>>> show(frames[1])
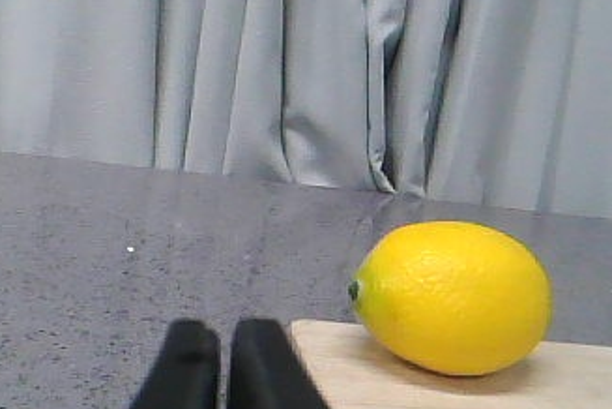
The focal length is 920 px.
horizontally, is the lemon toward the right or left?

Right

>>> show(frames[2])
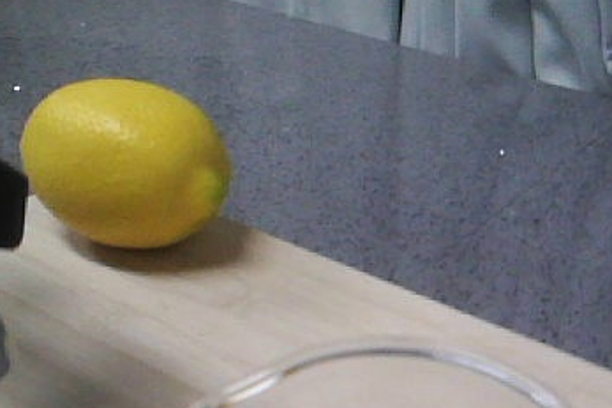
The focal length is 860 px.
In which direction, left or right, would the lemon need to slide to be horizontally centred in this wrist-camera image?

Right

